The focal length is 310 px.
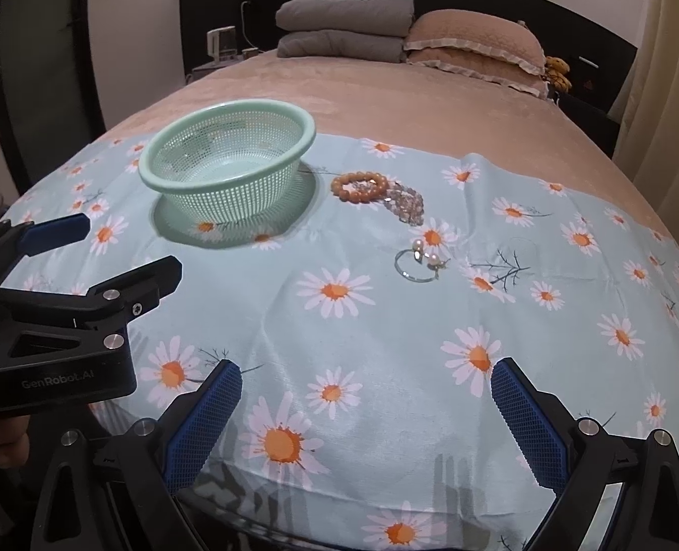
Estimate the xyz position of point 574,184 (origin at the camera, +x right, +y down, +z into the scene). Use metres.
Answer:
(0.426, -0.169, 0.429)

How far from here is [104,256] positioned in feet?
0.925

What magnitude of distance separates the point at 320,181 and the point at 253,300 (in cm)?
19.3

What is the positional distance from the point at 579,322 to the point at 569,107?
1.540 metres

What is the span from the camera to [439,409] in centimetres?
19.0

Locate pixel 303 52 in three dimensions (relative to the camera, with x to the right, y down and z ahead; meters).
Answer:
(-0.190, -1.044, 1.173)

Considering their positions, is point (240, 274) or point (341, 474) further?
point (240, 274)

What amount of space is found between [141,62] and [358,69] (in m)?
1.606

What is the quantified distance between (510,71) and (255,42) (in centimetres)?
150.8

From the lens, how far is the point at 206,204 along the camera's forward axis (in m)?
0.275

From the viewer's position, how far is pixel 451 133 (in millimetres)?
517

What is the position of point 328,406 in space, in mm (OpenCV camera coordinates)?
(-9, 88, 195)

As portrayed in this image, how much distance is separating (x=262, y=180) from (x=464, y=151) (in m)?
0.360

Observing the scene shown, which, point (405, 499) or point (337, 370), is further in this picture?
point (337, 370)

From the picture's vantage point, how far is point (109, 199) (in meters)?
0.361

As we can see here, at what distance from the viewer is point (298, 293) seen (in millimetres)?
261

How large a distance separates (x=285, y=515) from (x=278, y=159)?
0.289 meters

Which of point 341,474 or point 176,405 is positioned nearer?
point 176,405

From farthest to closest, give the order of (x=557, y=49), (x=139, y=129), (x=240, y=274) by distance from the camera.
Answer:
(x=557, y=49), (x=139, y=129), (x=240, y=274)

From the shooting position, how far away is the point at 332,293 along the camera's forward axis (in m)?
0.262

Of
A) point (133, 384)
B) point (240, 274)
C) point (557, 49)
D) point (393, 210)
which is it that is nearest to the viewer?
point (133, 384)

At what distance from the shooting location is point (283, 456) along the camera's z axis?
176 millimetres

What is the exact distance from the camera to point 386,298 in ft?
0.857
